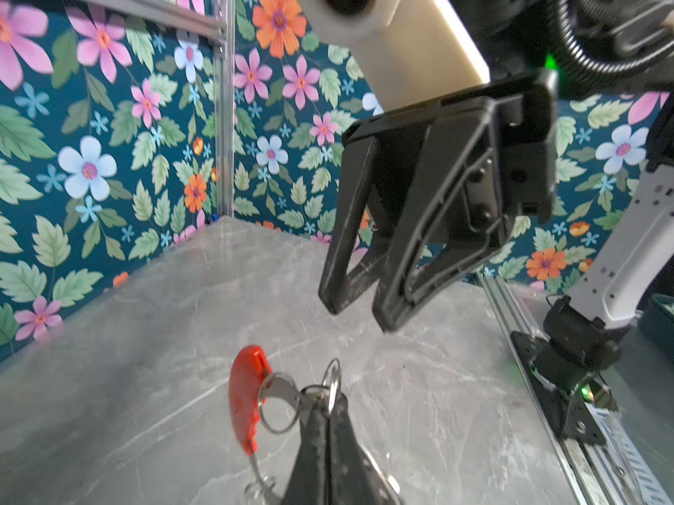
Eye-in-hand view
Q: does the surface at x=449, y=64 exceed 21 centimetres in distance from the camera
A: No
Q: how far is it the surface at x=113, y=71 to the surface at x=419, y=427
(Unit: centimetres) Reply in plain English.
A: That's roughly 66.0 centimetres.
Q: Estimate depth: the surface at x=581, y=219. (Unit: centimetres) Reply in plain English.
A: Depth: 67.3 centimetres.
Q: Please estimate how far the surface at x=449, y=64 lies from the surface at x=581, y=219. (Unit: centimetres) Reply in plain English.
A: Around 76.0 centimetres, point to point.
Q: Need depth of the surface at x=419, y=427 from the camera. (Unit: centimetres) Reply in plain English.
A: Around 38.1 centimetres.
